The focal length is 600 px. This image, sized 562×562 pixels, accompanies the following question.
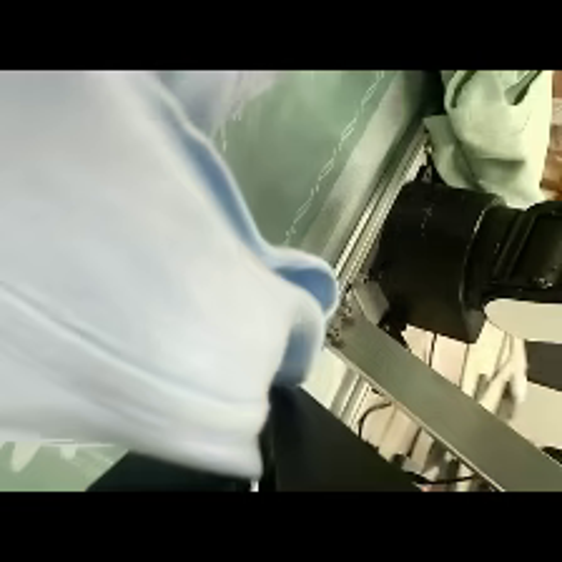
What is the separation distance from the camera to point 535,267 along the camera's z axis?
41.5 centimetres

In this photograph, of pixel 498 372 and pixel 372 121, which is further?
pixel 498 372

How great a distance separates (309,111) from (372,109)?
0.089 m

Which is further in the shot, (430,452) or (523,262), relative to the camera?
(430,452)

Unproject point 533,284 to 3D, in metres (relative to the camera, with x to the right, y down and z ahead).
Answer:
(0.186, -0.004, 0.413)

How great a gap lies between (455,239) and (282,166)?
15.4 cm

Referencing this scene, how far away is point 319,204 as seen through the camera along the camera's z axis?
43.7cm

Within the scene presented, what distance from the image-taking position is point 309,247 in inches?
17.40

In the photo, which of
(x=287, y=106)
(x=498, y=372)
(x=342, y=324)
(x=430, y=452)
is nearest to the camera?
(x=287, y=106)

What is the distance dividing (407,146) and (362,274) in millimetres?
116

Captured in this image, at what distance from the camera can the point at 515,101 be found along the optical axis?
46.5 centimetres

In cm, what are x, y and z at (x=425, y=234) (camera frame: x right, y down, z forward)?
(12.8, -4.4, 47.2)

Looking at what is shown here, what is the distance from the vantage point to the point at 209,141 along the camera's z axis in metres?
0.324

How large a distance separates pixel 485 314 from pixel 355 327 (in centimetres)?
10.2

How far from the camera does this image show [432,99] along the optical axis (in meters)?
0.532

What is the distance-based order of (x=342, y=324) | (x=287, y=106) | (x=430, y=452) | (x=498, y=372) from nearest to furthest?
(x=287, y=106) < (x=342, y=324) < (x=430, y=452) < (x=498, y=372)

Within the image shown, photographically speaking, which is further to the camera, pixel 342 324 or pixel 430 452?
pixel 430 452

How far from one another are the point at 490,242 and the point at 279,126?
18.3 cm

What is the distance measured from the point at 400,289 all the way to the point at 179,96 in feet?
0.907

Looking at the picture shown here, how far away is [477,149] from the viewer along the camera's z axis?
1.618ft

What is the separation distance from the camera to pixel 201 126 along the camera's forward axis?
0.315 metres

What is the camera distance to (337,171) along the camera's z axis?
0.444 meters

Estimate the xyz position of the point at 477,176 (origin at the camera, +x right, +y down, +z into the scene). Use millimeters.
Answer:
(187, -99, 521)
